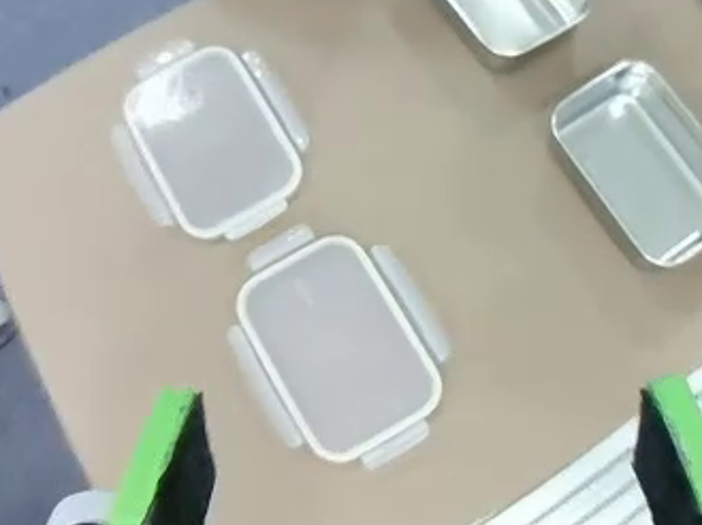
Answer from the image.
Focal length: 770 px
Looking through the camera, the spot at pixel <547, 94> is about 744 mm away.
The spot at pixel <227, 229> is at a depth of 718 mm.
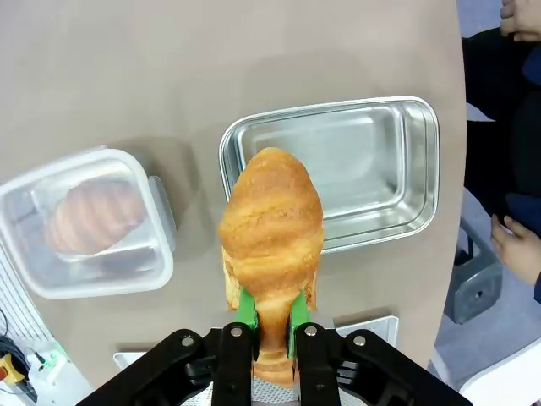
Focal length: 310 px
Looking through the camera, the open steel container at <372, 161> is about 293 mm away.
The bread at <270, 229> is at a depth of 116 mm.
